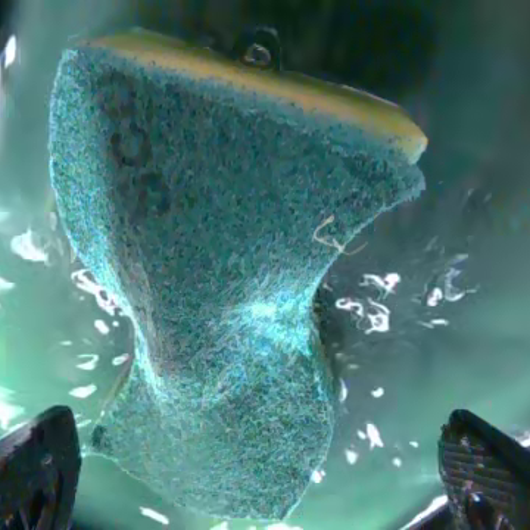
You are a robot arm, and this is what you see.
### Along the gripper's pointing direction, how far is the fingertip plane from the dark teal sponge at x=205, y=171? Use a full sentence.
Along the tool axis, the dark teal sponge at x=205, y=171 sits beyond the tool tip by 1.1 centimeters.

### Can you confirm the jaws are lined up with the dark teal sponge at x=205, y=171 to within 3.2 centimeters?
No.

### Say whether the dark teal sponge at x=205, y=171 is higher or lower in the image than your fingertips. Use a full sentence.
The dark teal sponge at x=205, y=171 is higher in the image.

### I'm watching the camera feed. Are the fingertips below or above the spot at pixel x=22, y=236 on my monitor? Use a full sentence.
In the image, the fingertips are below the spot at pixel x=22, y=236.

